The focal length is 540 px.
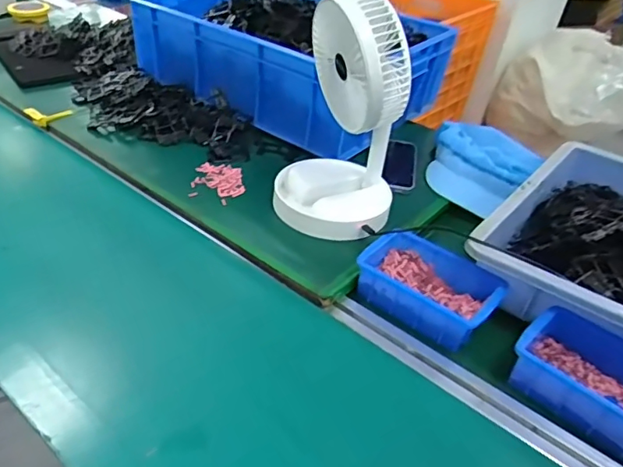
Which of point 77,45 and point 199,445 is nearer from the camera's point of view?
point 199,445

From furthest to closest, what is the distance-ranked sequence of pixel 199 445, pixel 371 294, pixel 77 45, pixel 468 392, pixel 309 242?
pixel 77 45 > pixel 309 242 > pixel 371 294 > pixel 468 392 > pixel 199 445

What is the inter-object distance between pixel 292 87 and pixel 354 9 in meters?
0.265

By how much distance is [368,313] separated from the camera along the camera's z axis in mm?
621

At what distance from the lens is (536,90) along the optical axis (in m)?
1.534

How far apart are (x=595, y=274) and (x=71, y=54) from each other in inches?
38.82

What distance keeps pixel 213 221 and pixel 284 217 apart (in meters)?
0.096

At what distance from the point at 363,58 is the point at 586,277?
0.339m

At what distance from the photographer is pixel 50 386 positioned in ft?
1.639

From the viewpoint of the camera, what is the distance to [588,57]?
1.396 metres

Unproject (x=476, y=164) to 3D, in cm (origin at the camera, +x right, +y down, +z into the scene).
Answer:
(23.3, -10.0, 80.2)

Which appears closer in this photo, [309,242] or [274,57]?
[309,242]

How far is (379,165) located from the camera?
0.747 metres

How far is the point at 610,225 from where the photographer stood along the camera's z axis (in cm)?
66.7

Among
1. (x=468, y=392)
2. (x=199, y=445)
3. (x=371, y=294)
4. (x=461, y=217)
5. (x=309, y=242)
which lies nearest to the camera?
(x=199, y=445)

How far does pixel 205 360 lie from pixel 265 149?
1.373 feet

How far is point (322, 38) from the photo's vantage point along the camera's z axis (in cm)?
65.0

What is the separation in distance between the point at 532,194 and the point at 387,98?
23.9 cm

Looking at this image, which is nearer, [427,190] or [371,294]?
[371,294]

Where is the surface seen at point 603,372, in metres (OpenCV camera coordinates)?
(0.289, 0.139, 0.576)

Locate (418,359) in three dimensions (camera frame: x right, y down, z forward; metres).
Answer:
(0.109, 0.131, 0.575)

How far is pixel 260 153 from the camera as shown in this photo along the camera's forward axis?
86.3 cm

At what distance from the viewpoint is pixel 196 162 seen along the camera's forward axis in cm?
81.3
